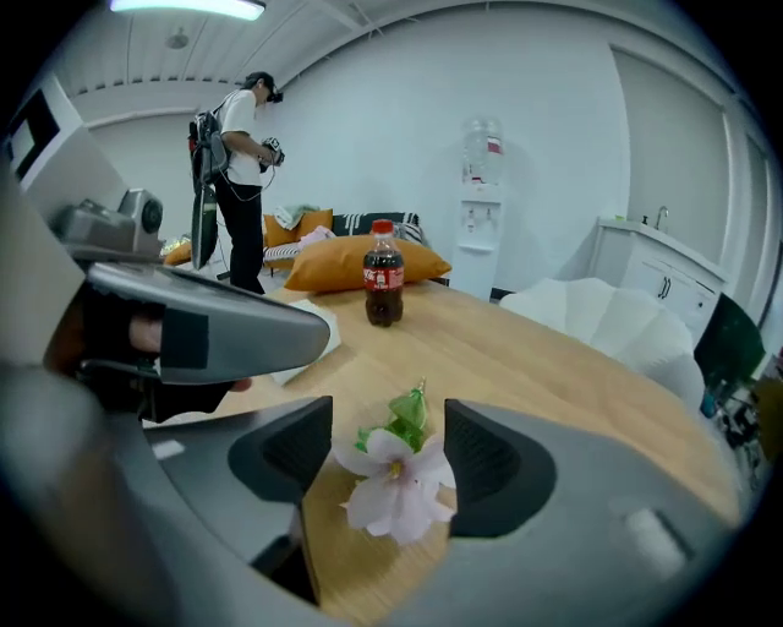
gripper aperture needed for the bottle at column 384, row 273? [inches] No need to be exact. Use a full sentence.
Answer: The width of the bottle at column 384, row 273 is 2 inches.
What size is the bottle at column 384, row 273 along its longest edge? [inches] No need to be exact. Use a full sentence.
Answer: Along its longest axis, the bottle at column 384, row 273 measures 6 inches.
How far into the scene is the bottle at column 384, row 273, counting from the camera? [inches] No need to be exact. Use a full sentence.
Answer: The camera depth at the bottle at column 384, row 273 is 10 inches.
